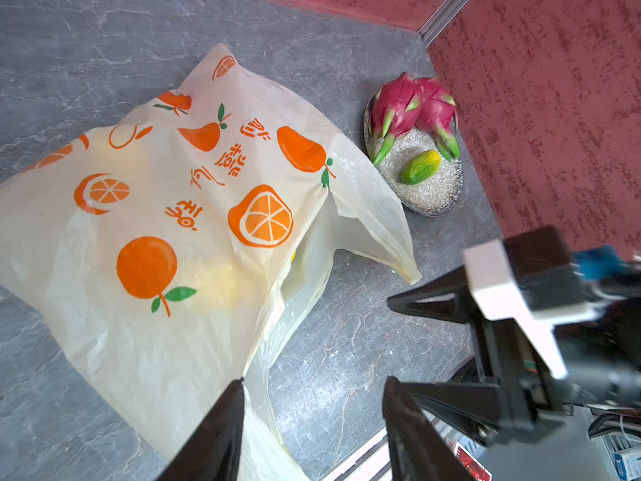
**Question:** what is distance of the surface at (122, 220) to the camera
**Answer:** I'd estimate 20.8cm.

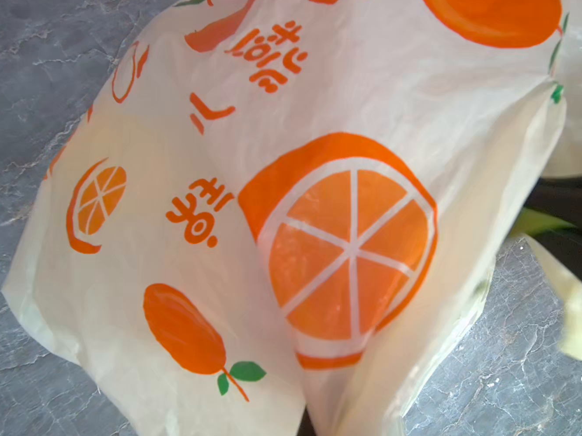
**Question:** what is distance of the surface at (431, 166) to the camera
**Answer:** I'd estimate 8.0cm.

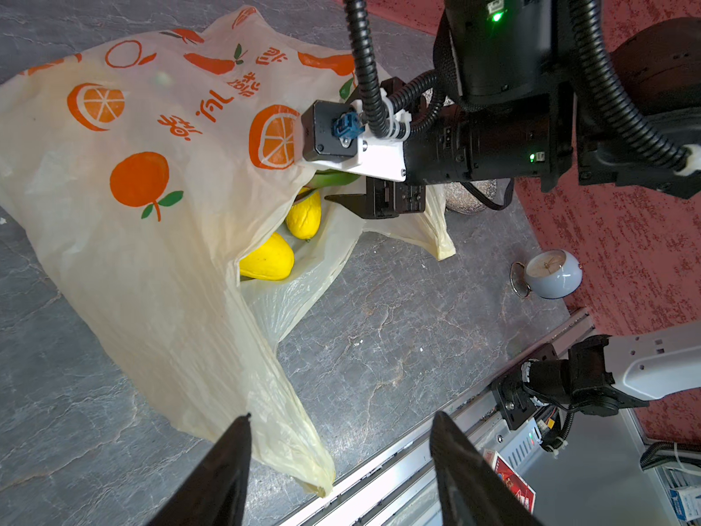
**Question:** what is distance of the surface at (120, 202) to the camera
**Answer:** I'd estimate 18.6cm.

